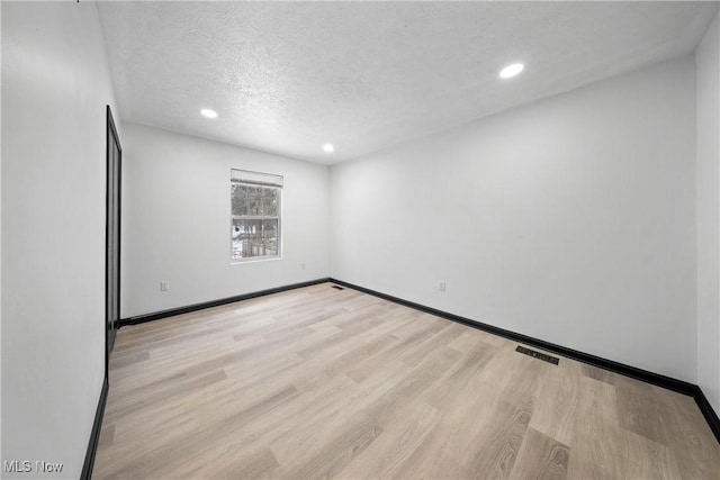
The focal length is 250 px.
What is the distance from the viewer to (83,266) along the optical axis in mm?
1196

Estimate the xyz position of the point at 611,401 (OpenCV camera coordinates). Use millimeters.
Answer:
(1764, 1136, 1723)

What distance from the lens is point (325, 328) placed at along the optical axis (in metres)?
2.86

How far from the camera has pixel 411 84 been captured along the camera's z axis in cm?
221

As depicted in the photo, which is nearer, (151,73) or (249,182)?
(151,73)

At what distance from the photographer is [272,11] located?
1.45 m

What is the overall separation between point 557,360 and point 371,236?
2.80 metres

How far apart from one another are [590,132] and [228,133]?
156 inches

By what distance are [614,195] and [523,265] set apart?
0.92 m

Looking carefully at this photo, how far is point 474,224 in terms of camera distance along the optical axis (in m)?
2.92

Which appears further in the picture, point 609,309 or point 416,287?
point 416,287

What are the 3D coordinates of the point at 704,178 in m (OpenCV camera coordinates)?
(2.33, -0.42, 1.66)

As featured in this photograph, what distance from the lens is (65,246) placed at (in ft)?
3.16

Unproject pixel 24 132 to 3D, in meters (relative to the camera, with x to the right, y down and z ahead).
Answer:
(-0.92, -0.29, 0.67)

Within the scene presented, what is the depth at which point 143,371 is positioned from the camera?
6.60ft

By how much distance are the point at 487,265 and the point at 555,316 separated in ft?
2.49

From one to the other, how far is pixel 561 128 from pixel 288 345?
3364mm

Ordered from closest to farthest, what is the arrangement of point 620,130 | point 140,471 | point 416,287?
1. point 140,471
2. point 620,130
3. point 416,287

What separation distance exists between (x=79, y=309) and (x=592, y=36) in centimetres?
334

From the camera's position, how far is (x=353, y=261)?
4.56m

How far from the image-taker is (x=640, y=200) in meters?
1.95

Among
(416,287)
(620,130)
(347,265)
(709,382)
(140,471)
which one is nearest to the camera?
(140,471)

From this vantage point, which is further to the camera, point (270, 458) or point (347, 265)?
point (347, 265)
